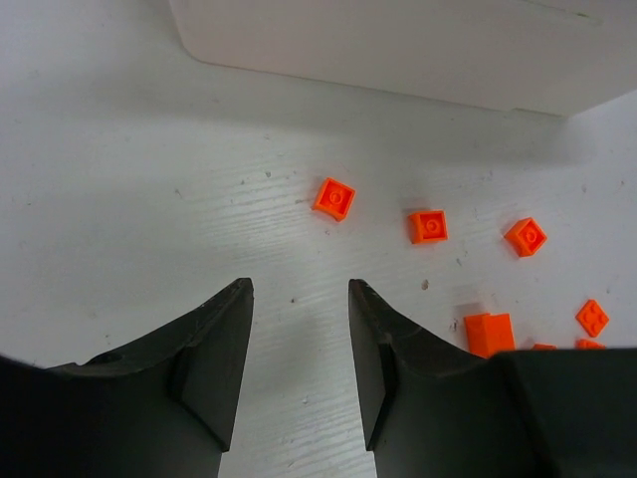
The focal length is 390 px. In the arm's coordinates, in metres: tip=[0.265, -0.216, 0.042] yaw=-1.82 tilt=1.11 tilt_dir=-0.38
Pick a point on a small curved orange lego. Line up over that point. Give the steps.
Small curved orange lego: pixel (593, 319)
Spot straight below the gripper: (289, 294)
Error right in the image: about 0.180 m
Error up in the image: about -0.013 m
Image right, in the arm's axes = (cos(yaw), sin(yaw)) = (cos(-1.82), sin(-1.82)) = (-0.247, -0.969)
Image up, in the arm's axes = (-sin(yaw), cos(yaw)) = (0.969, -0.247)
Move = error right * image right + error up * image up = 0.180 * (-0.247, -0.969) + (-0.013) * (0.969, -0.247) = (-0.057, -0.171) m
New position = tip + move = (0.265, -0.216) + (-0.057, -0.171) = (0.208, -0.387) m
Length of the move = sqrt((-0.057)^2 + (-0.171)^2) = 0.180 m
Lined up before moving (within 0.02 m)? 0.180 >= 0.02, so no
